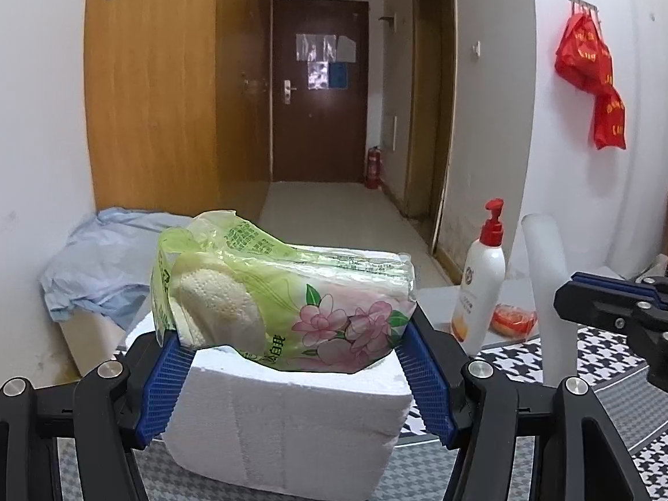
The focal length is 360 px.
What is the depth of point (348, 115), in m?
3.77
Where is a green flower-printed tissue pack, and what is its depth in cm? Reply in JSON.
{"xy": [286, 301], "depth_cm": 9.7}
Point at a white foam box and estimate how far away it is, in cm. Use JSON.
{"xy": [292, 427], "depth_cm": 18.7}
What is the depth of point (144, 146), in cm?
134.6
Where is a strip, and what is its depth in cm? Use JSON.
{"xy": [545, 295], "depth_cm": 13.8}
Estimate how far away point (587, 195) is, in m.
1.26
